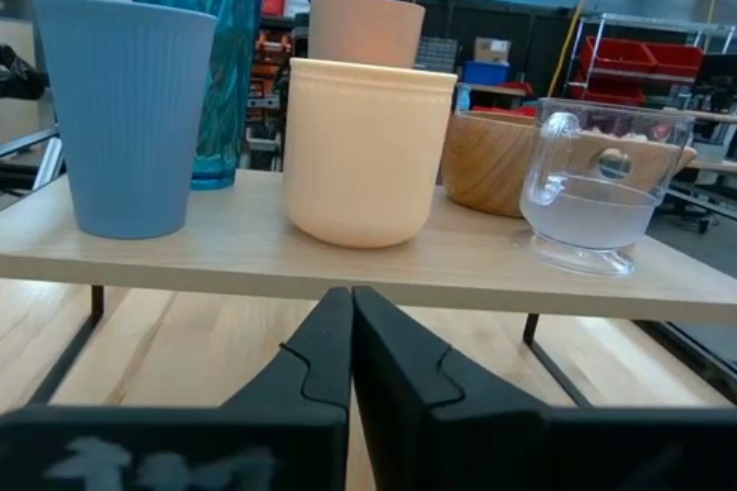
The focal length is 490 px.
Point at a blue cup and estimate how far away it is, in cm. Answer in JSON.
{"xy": [126, 48], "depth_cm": 19.8}
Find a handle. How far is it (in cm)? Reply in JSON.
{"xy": [560, 129], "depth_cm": 22.3}
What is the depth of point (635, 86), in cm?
435.3
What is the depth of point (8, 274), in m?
0.208
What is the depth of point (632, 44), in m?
4.276
